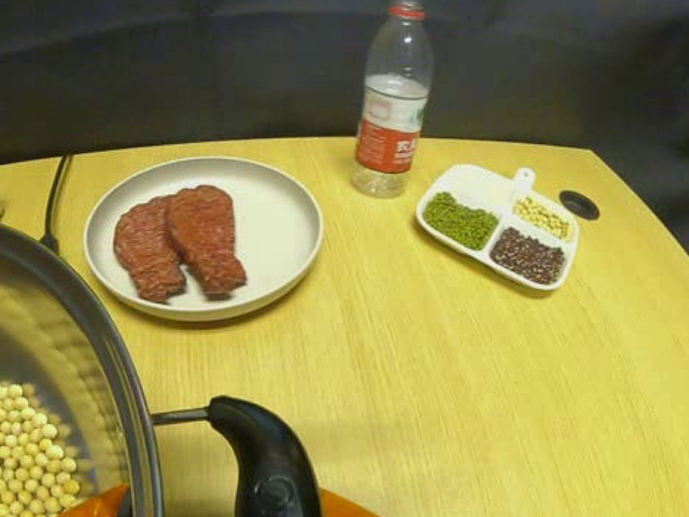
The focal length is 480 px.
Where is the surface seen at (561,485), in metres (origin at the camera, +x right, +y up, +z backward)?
(0.173, -0.173, -0.282)

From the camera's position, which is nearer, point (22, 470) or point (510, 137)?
point (22, 470)

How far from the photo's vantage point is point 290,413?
0.303 meters

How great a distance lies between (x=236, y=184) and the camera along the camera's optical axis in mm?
454

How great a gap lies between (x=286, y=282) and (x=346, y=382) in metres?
0.094

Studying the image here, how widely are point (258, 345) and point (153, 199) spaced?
18.4 cm

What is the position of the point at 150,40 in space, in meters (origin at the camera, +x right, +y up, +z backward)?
(-0.187, 0.274, -0.429)

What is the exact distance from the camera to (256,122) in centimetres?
54.2

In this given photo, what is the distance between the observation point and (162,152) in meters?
0.514

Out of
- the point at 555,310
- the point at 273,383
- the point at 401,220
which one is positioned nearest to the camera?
the point at 273,383

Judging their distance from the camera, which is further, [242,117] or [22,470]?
[242,117]

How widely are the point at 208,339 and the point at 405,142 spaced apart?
27.7 centimetres

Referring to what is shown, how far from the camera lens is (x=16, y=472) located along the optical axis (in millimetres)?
139

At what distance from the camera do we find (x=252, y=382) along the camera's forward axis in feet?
1.039

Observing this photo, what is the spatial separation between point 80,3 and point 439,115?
0.449m

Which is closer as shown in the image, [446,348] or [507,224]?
[446,348]

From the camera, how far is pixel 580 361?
0.361 metres

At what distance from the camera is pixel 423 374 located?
341mm

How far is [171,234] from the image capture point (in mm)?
358

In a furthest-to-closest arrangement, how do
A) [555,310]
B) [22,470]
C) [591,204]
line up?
[591,204], [555,310], [22,470]

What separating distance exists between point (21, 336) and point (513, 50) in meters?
0.621

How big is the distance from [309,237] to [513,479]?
0.273 meters

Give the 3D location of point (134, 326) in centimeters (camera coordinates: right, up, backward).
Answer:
(-15.9, -5.9, -33.1)
